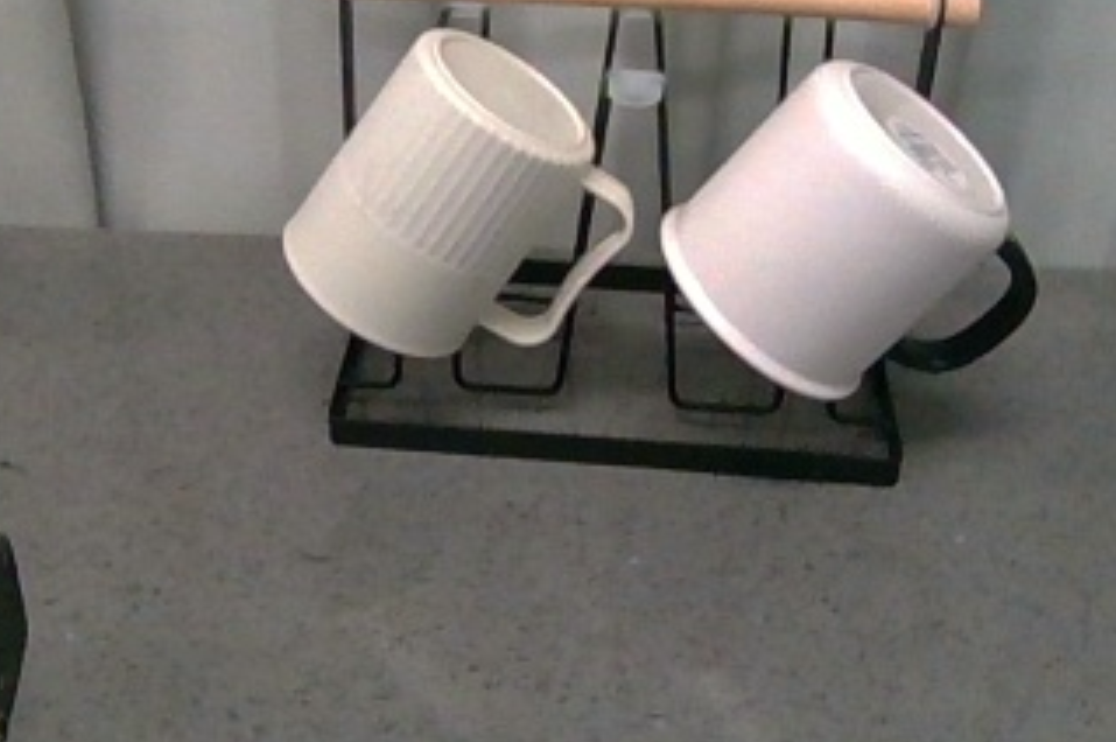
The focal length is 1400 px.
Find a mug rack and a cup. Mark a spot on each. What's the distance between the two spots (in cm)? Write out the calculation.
Mug rack: pixel (634, 383), depth ≈ 59.2 cm
Cup: pixel (463, 162), depth ≈ 47.4 cm
Difference across the image ≈ 11.3 cm
Depth difference = 59.2 − 47.4 = 11.8 cm
Distance = √(difference across the image² + depth difference²) = √(11.3² + 11.8²) = 16.3 cm
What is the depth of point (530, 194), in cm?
48.4
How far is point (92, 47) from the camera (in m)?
0.68
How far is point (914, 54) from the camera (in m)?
0.53
